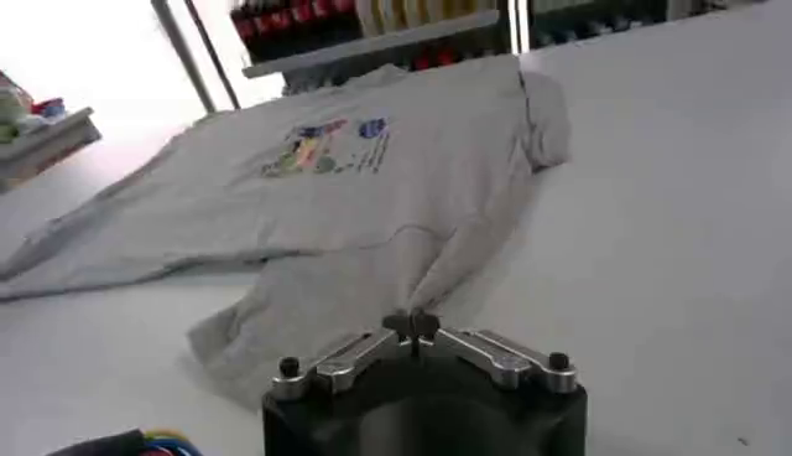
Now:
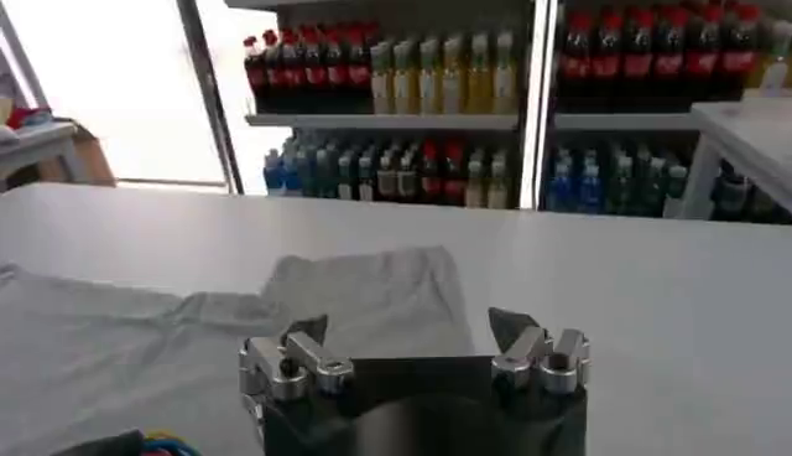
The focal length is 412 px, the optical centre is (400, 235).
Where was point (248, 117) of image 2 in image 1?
[245, 69]
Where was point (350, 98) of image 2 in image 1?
[338, 29]
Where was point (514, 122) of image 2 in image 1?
[496, 17]
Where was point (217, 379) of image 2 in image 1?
[345, 176]
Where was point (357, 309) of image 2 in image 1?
[426, 125]
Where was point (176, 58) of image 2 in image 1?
[153, 38]
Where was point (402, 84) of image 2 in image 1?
[387, 4]
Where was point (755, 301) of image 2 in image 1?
[721, 51]
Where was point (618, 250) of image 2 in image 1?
[613, 52]
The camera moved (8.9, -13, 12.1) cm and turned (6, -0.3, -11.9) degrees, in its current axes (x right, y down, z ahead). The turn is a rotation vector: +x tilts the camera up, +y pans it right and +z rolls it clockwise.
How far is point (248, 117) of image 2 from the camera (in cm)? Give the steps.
In image 1: (245, 69)
Lens distortion: small
Corrected for the turn = (245, 69) rotated by (-6, 0.3, 11.9) degrees = (285, 91)
Disparity in x = 285 - 248 = 37 px
Pixels from centre = 285 - 400 = -115 px
Depth = (focal length * move right - pixels from centre * move ahead) / disparity = (412 * 8.9 - (-115) * 12.1) / 37 = (3666.8 - (-1391.5)) / 37 = 5058.3 / 37 = 136.7 cm
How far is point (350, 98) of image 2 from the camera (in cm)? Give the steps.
In image 1: (338, 29)
Lens distortion: small
Corrected for the turn = (338, 29) rotated by (-6, 0.3, 11.9) degrees = (380, 73)
Disparity in x = 380 - 350 = 30 px
Pixels from centre = 380 - 400 = -20 px
Depth = (focal length * move right - pixels from centre * move ahead) / disparity = (412 * 8.9 - (-20) * 12.1) / 30 = (3666.8 - (-242)) / 30 = 3908.8 / 30 = 130.3 cm
